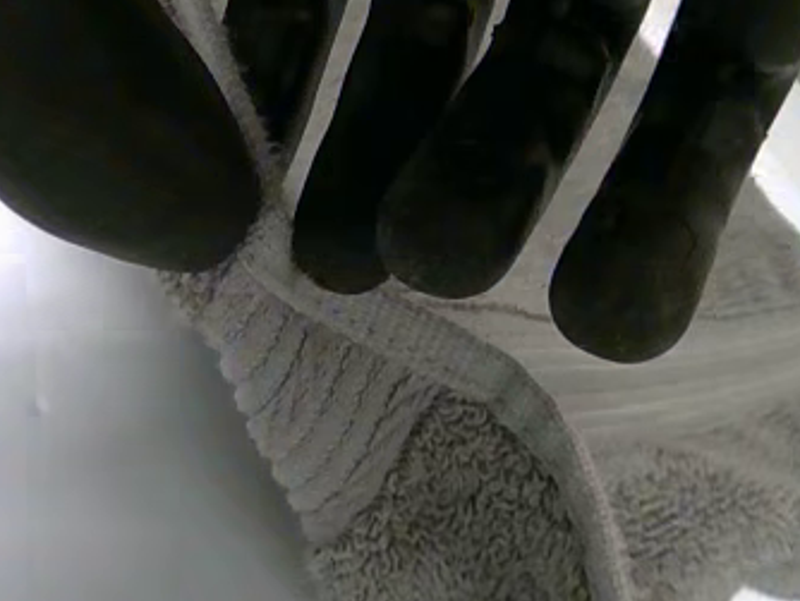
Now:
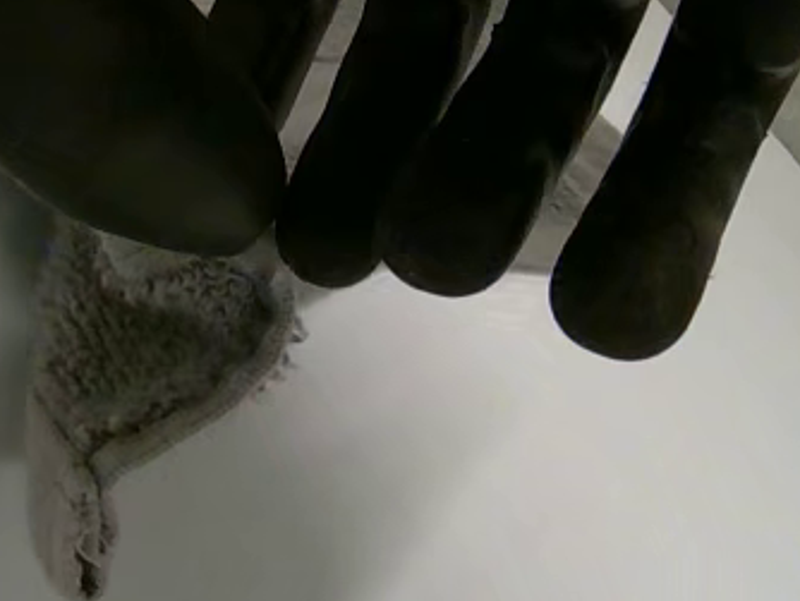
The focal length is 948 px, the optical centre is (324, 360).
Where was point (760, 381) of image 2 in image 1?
out of view
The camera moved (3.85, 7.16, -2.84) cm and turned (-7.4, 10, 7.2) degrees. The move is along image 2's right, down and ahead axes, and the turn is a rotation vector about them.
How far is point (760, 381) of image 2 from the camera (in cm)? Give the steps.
Same point in image 1: out of view, so can't triangulate
Depth: about 39.0 cm
